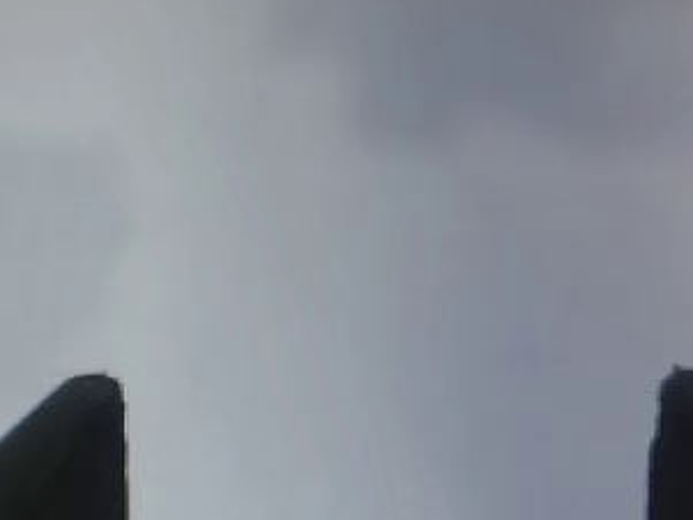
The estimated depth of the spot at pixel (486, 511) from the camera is 241 mm.
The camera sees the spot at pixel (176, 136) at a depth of 233 mm.
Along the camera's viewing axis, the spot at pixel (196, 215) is 234 mm out.
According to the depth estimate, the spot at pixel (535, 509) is 242 mm from the camera.
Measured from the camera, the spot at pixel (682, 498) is 110 mm away.
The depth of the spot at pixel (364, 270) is 237 mm.
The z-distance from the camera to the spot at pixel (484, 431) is 240 mm.
